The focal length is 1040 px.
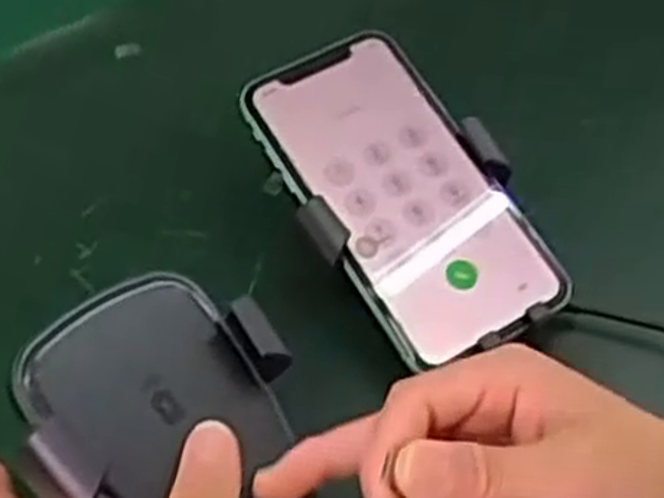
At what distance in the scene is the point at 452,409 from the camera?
32.5 centimetres

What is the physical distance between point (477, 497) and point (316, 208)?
0.461 ft

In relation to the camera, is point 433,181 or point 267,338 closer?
point 267,338

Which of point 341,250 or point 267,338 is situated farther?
point 341,250

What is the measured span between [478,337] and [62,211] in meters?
0.196

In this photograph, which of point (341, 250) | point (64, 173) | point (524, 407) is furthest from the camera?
point (64, 173)

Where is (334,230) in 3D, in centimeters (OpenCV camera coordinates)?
(0.1, -0.7, 40.7)

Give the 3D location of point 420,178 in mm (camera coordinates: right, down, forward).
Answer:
(36, -29, 423)

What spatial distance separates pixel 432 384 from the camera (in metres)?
0.325

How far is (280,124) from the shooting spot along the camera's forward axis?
1.395 feet

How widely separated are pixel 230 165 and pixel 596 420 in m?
0.241

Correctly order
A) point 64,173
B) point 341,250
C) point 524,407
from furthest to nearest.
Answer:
point 64,173, point 341,250, point 524,407

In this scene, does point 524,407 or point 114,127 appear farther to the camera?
point 114,127

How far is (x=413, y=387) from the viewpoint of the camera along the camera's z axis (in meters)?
0.327

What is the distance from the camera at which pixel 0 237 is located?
1.505ft

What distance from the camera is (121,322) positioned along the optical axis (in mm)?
382

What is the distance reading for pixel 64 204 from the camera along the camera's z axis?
1.545 feet

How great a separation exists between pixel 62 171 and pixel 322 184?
13.3 cm

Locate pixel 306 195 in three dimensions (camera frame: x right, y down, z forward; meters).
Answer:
(-0.010, -0.021, 0.413)

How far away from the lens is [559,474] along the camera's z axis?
31.8cm

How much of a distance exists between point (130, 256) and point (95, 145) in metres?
0.070

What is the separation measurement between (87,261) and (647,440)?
0.237m

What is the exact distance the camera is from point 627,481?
325 mm
